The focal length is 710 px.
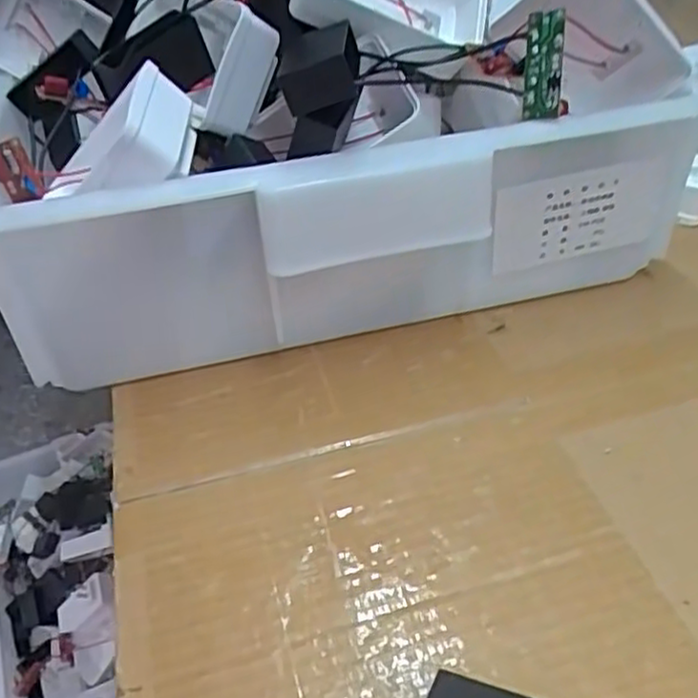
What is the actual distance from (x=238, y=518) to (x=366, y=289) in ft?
0.399

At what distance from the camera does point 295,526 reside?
10.68 inches

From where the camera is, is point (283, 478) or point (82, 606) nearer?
point (283, 478)

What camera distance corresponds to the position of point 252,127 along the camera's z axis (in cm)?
33.3

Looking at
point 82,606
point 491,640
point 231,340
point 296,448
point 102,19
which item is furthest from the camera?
point 82,606

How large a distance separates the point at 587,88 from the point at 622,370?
0.149 m

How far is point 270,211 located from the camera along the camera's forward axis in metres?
0.275

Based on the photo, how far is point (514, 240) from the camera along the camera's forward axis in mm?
348

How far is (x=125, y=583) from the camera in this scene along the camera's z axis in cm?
26.0

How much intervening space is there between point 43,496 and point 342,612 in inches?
40.48

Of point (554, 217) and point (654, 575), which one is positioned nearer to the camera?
point (654, 575)

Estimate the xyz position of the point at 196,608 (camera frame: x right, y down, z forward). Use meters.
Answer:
(-0.054, 0.092, 0.250)

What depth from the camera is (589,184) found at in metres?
0.338

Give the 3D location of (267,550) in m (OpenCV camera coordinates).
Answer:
(-0.030, 0.075, 0.265)

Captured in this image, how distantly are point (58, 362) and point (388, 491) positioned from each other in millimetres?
160

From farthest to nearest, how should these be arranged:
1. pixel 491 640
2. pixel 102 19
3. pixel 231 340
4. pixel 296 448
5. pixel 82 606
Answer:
pixel 82 606
pixel 102 19
pixel 231 340
pixel 296 448
pixel 491 640

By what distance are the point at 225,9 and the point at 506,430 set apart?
219 millimetres

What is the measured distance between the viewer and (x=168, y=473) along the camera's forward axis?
30.0 centimetres

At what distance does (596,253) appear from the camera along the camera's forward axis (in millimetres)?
369

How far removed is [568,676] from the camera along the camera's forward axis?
22.3cm

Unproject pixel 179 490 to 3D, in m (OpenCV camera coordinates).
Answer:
(-0.070, 0.058, 0.293)

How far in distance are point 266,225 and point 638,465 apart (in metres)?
0.179

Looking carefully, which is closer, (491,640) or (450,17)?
(491,640)
